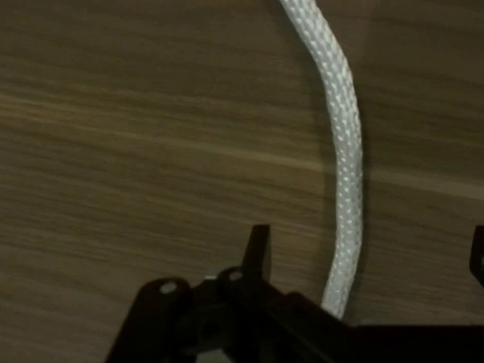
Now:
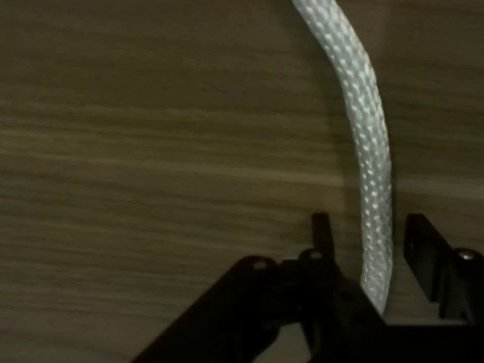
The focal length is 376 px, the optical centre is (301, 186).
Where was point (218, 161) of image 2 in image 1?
[219, 142]
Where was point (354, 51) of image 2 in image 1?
[334, 56]
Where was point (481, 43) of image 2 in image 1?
[449, 55]
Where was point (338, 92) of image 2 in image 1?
[321, 90]
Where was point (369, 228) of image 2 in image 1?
[341, 209]
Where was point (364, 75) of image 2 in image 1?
[342, 76]
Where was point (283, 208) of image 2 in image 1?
[271, 187]
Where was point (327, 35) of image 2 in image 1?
[312, 42]
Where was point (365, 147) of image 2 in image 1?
[340, 137]
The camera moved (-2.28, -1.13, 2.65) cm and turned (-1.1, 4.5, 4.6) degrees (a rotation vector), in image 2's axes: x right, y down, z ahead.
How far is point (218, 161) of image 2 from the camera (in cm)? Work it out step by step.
Same point in image 1: (219, 142)
Lens distortion: small
With the camera's turn undone = (219, 142) rotated by (1.1, -4.5, -4.6) degrees = (184, 142)
Shift in x = 184 - 218 = -34 px
Pixels from centre = 184 - 301 = -117 px
Depth = (focal length * move right - pixels from centre * move ahead) / shift = (376 * (-2.28) - (-117) * 2.65) / (-34) = (-857.28 - (-310.05)) / (-34) = -547.23 / (-34) = 16.1 cm
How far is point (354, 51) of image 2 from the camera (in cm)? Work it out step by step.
Same point in image 1: (334, 56)
Lens distortion: small
With the camera's turn undone = (334, 56) rotated by (1.1, -4.5, -4.6) degrees = (294, 47)
Shift in x = 294 - 354 = -60 px
Pixels from centre = 294 - 301 = -7 px
Depth = (focal length * move right - pixels from centre * move ahead) / shift = (376 * (-2.28) - (-7) * 2.65) / (-60) = (-857.28 - (-18.55)) / (-60) = -838.73 / (-60) = 14.0 cm
